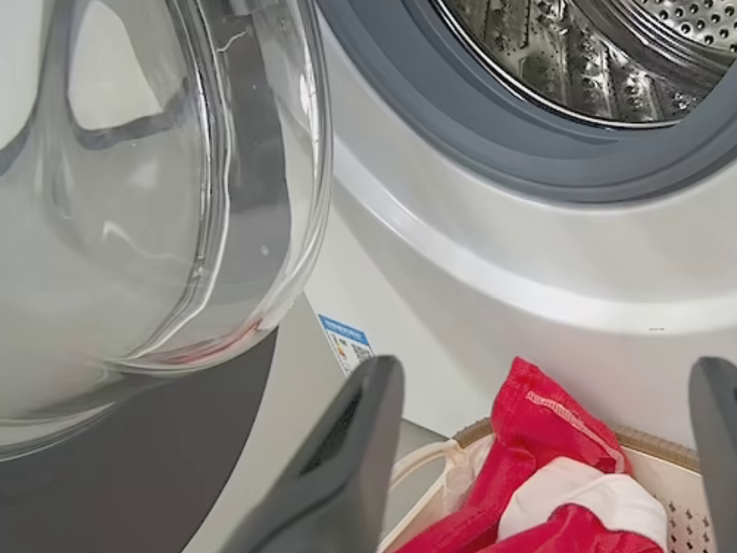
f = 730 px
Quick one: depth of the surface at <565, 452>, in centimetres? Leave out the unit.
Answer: 48.5
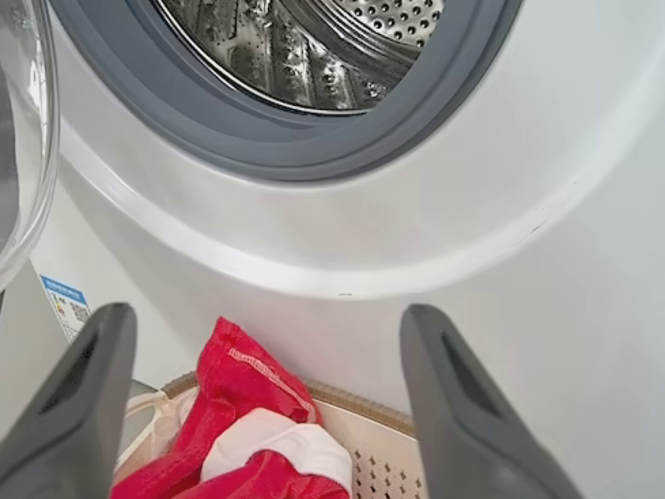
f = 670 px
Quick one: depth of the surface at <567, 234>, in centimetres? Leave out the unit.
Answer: 36.0
